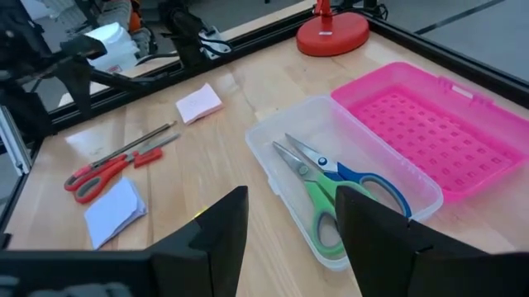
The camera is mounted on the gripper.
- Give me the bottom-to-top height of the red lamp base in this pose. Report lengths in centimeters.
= 3.0
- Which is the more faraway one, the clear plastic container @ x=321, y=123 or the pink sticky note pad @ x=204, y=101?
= pink sticky note pad
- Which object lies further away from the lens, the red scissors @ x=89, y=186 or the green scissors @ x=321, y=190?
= red scissors
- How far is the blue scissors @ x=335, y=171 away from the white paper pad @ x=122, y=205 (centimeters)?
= 29.2
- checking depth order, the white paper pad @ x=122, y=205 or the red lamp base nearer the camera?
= white paper pad
